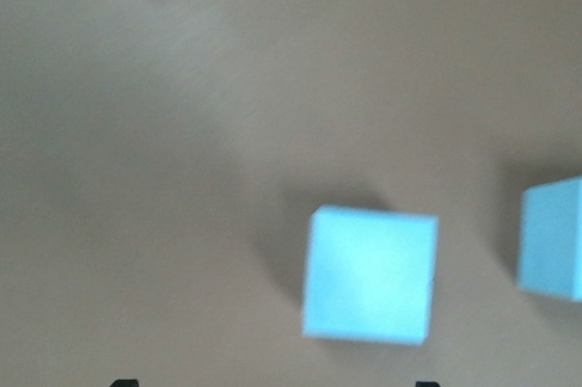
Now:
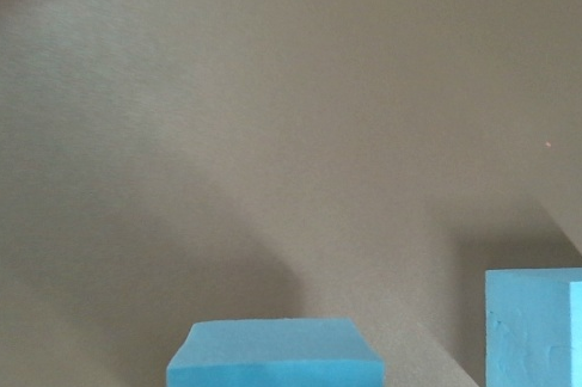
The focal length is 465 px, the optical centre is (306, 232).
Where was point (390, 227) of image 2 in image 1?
[451, 149]
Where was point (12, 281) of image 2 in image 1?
[182, 161]
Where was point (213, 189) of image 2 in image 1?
[323, 110]
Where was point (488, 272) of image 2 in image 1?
[526, 191]
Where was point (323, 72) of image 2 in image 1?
[410, 30]
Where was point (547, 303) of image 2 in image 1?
[567, 200]
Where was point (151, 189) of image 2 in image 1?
[280, 106]
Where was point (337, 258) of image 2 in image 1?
[409, 168]
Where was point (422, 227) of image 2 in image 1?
[476, 152]
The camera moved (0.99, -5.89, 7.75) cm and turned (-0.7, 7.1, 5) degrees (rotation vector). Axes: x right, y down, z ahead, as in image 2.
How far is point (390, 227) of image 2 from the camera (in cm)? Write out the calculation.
In image 1: (451, 149)
Lens distortion: small
Corrected for the turn = (451, 149) rotated by (0.7, -7.1, -5) degrees = (382, 136)
Parallax in y = 136 - 227 = -91 px
Pixels from centre = 136 - 232 = -96 px
Depth = (focal length · move down - pixels from centre · move ahead) / parallax = (465 · (-5.89) - (-96) · 7.75) / (-91) = (-2738.85 - (-744)) / (-91) = -1994.85 / (-91) = 21.9 cm
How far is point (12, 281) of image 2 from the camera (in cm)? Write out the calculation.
In image 1: (182, 161)
Lens distortion: small
Corrected for the turn = (182, 161) rotated by (0.7, -7.1, -5) degrees = (111, 166)
Parallax in y = 166 - 281 = -115 px
Pixels from centre = 166 - 232 = -66 px
Depth = (focal length · move down - pixels from centre · move ahead) / parallax = (465 · (-5.89) - (-66) · 7.75) / (-115) = (-2738.85 - (-511.5)) / (-115) = -2227.35 / (-115) = 19.4 cm
